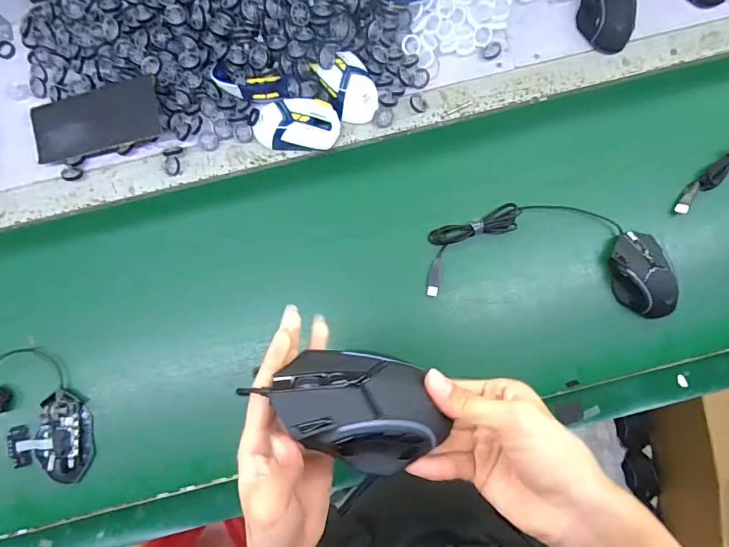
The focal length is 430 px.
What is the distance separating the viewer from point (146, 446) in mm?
557

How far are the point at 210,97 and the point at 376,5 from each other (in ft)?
0.843

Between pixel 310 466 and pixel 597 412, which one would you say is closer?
pixel 310 466

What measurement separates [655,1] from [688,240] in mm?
343

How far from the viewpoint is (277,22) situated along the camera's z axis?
22.34 inches

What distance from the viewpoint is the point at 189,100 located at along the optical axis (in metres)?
0.593

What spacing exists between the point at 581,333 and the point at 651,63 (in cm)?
39.3

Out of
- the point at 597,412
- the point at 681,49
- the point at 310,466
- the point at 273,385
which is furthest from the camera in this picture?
the point at 681,49

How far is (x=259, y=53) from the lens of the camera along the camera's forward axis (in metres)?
0.580

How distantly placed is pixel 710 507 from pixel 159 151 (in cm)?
124.5

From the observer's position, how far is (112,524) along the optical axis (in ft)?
1.704

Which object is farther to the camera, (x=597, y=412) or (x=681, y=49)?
(x=681, y=49)

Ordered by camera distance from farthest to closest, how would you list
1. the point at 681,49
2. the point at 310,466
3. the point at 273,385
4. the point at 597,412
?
1. the point at 681,49
2. the point at 597,412
3. the point at 310,466
4. the point at 273,385

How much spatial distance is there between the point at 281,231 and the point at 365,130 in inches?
8.87

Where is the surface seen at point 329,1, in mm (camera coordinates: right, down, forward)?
(-45, -347, 577)

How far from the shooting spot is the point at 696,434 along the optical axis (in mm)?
908

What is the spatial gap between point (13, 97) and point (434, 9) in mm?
591

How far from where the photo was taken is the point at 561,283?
22.89 inches

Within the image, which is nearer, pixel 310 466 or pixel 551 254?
pixel 310 466

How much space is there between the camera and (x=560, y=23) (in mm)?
634

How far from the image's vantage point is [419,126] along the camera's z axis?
617mm

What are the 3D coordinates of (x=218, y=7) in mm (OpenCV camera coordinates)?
(-185, -335, 564)

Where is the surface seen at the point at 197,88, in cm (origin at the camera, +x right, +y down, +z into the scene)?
(-22.6, -24.7, 59.4)
